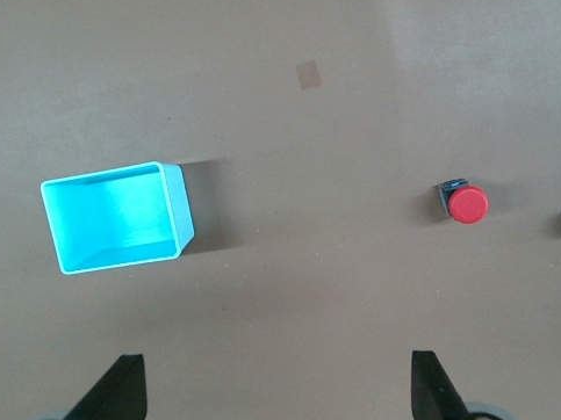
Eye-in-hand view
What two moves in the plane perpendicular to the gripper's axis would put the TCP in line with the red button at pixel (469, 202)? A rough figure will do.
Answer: right 17 centimeters, up 3 centimeters
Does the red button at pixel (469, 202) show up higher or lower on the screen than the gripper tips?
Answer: higher
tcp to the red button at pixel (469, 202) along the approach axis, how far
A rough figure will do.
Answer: ~29 centimeters
